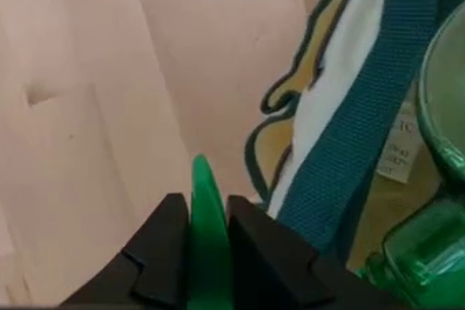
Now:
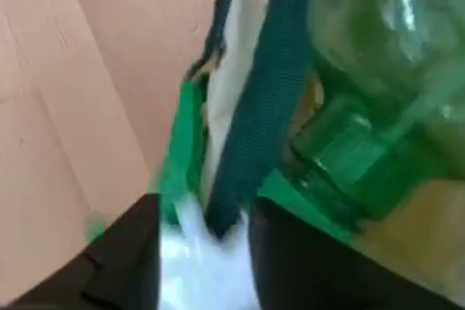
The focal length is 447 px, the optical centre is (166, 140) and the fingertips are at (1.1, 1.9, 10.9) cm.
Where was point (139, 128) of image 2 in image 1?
[189, 133]
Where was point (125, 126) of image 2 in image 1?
[175, 129]
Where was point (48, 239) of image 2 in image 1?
[88, 234]
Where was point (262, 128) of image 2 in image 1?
[353, 148]
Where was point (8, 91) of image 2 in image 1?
[63, 85]
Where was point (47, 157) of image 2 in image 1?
[94, 154]
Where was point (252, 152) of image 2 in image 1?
[331, 175]
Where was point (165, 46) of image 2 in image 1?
[224, 53]
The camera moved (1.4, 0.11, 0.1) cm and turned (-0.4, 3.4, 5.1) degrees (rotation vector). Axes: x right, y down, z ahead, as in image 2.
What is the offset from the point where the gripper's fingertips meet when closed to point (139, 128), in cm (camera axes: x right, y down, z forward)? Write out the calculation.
Match in image 1: (189, 133)
Lens distortion: small
With the camera's turn undone = (189, 133) rotated by (0.4, -3.4, -5.1) degrees = (162, 129)
Shift in x = 162 - 139 = 23 px
Pixels from centre = 162 - 166 = -4 px
Depth = (focal length · move right - pixels from centre · move ahead) / shift = (447 · 1.4 - (-4) · 0.1) / 23 = (625.8 - (-0.4)) / 23 = 626.2 / 23 = 27.2 cm
Right of the camera = (x - centre x) · depth / focal length = (139 - 166) · 27.2 / 447 = -1.6 cm
Down from the camera = (y - centre y) · depth / focal length = (128 - 140) · 27.2 / 447 = -0.7 cm
Offset = (right, down, depth) - fingertips = (-1.6, -0.7, 27.2) - (1.1, 1.9, 10.9) = (-2.7, -2.6, 16.3) cm
If I closed now, would that point be between the fingertips? no
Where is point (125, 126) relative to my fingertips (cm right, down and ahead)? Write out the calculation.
Match in image 1: (175, 129)
Lens distortion: small
With the camera's turn undone = (175, 129) rotated by (0.4, -3.4, -5.1) degrees = (147, 126)
Shift in x = 147 - 125 = 22 px
Pixels from centre = 147 - 166 = -19 px
Depth = (focal length · move right - pixels from centre · move ahead) / shift = (447 · 1.4 - (-19) · 0.1) / 22 = (625.8 - (-1.9)) / 22 = 627.7 / 22 = 28.5 cm
Right of the camera = (x - centre x) · depth / focal length = (125 - 166) · 28.5 / 447 = -2.6 cm
Down from the camera = (y - centre y) · depth / focal length = (126 - 140) · 28.5 / 447 = -0.9 cm
Offset = (right, down, depth) - fingertips = (-2.6, -0.9, 28.5) - (1.1, 1.9, 10.9) = (-3.7, -2.8, 17.6) cm
If I closed now, would that point be between the fingertips? no
